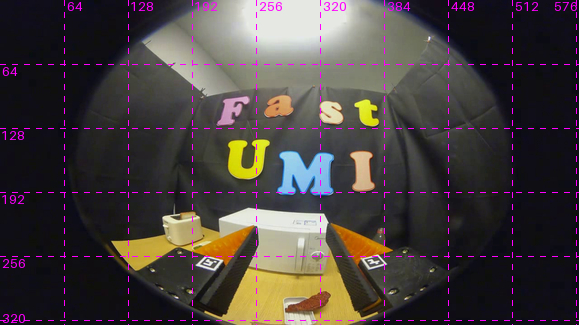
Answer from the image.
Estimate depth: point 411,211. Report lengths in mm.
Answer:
approximately 672 mm
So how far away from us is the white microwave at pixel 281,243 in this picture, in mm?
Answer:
approximately 420 mm
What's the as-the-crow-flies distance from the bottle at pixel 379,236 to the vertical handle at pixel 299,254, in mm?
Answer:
approximately 306 mm
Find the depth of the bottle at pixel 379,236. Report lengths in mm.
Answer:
approximately 433 mm
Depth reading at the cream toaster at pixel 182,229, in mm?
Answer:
approximately 496 mm
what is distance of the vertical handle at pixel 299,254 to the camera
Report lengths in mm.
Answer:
approximately 398 mm
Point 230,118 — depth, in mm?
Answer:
approximately 1060 mm
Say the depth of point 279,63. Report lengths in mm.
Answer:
approximately 1812 mm
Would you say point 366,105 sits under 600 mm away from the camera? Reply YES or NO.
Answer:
NO
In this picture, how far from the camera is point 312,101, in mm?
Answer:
approximately 1060 mm
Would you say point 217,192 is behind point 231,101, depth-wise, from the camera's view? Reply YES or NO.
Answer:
NO
